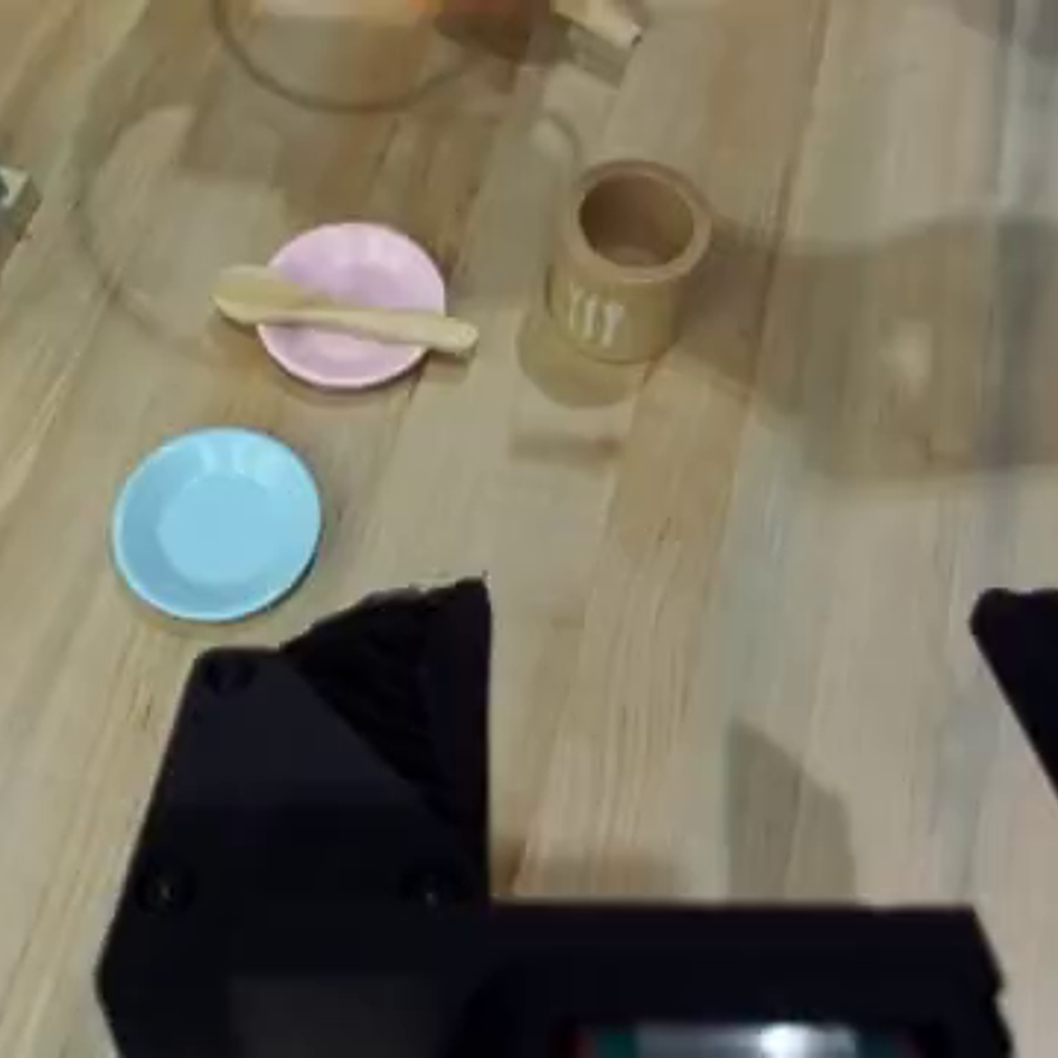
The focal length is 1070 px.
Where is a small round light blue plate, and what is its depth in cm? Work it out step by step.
Position in the image: (218, 504)
Endpoints: (113, 526), (318, 526)
Apparent size = 318 - 113 = 205 px
True size ≈ 7.8 cm
Distance = focal length × true size / apparent size = 1070 × 7.8 / 205 = 40.7 cm
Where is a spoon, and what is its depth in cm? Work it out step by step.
Position in the image: (257, 295)
Endpoints: (216, 290), (478, 330)
Apparent size = √((478 - 216)² + (330 - 290)²) = 265 px
True size ≈ 10.9 cm
Distance = focal length × true size / apparent size = 1070 × 10.9 / 265 = 44.0 cm
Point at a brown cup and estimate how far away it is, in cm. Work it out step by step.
Position in the image: (636, 221)
Endpoints: (592, 353), (659, 164)
Apparent size = √((659 - 592)² + (353 - 164)²) = 201 px
True size ≈ 7.6 cm
Distance = focal length × true size / apparent size = 1070 × 7.6 / 201 = 40.5 cm
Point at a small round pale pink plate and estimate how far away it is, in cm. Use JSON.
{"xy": [357, 263], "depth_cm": 45.7}
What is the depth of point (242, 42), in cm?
51.0
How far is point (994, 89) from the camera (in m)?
0.508
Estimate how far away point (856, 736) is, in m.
0.395
